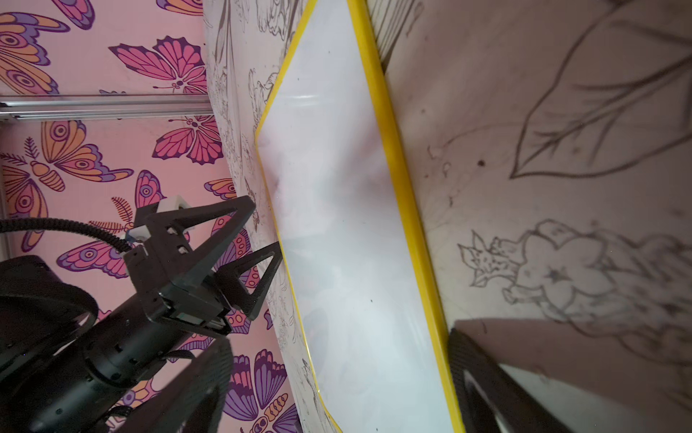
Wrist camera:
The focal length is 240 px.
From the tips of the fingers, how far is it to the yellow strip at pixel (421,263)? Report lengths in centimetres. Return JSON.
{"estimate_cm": 4.6}
